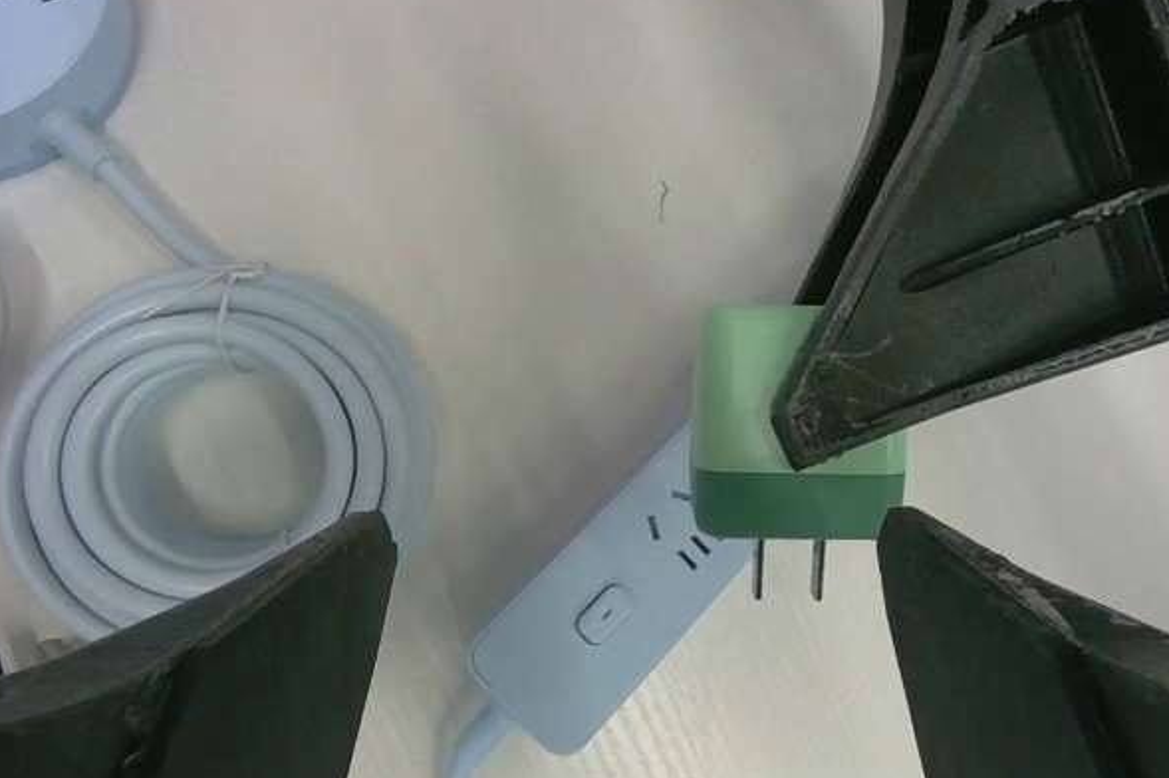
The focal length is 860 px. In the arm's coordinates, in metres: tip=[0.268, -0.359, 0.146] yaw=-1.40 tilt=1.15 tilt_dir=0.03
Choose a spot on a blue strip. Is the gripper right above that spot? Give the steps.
Blue strip: pixel (626, 588)
Where the gripper would land: (515, 578)
Error right in the picture ≈ 0.029 m
Error up in the picture ≈ -0.004 m
Picture right, in the arm's axes = (cos(yaw), sin(yaw)) = (cos(-1.40), sin(-1.40)) = (0.170, -0.985)
Picture up, in the arm's axes = (-sin(yaw), cos(yaw)) = (0.985, 0.170)
Move = error right · picture right + error up · picture up = 0.029 · (0.170, -0.985) + (-0.004) · (0.985, 0.170) = (0.001, -0.029) m
New position = tip + move = (0.268, -0.359) + (0.001, -0.029) = (0.269, -0.388) m
Length of the move = √(0.001² + (-0.029)²) = 0.029 m
Lined up (within 0.02 m)? 0.029 ≥ 0.02, so no
